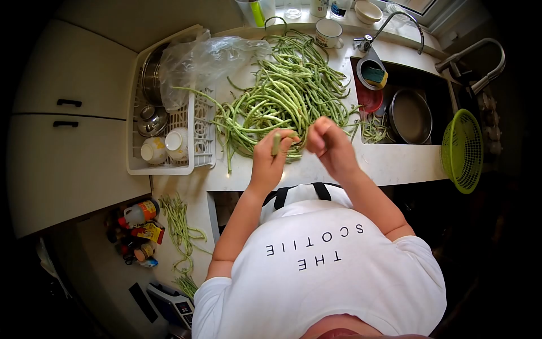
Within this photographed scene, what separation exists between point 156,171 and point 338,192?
57.5cm

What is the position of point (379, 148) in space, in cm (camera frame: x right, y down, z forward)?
(36.3, -6.1, 50.0)

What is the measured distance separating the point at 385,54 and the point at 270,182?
2.152ft

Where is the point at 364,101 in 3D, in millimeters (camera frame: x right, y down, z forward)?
(442, -309, 704)

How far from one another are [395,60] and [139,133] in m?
1.043

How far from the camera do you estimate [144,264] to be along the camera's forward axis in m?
0.623

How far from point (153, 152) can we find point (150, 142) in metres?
0.045

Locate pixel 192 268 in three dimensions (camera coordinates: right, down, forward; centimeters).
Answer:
(-38.9, 50.0, 66.8)

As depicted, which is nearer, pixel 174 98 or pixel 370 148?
pixel 174 98

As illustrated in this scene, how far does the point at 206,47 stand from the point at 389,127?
82.5cm

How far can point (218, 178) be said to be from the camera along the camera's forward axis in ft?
1.968

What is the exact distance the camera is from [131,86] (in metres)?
0.457

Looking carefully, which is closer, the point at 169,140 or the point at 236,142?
the point at 169,140

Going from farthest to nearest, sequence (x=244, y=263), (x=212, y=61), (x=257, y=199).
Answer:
(x=212, y=61) → (x=257, y=199) → (x=244, y=263)

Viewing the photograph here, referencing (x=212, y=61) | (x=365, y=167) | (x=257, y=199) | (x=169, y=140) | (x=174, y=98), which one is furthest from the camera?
(x=365, y=167)

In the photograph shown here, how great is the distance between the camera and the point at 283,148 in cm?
30.0

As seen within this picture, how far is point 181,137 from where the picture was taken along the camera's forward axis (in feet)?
1.546

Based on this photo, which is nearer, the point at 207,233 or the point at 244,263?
the point at 244,263

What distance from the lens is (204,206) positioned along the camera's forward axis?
62.1 centimetres

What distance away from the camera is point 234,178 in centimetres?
59.1

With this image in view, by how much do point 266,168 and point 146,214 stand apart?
24.81 inches

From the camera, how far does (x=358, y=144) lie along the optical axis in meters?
0.517

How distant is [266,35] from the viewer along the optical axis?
1.672 feet
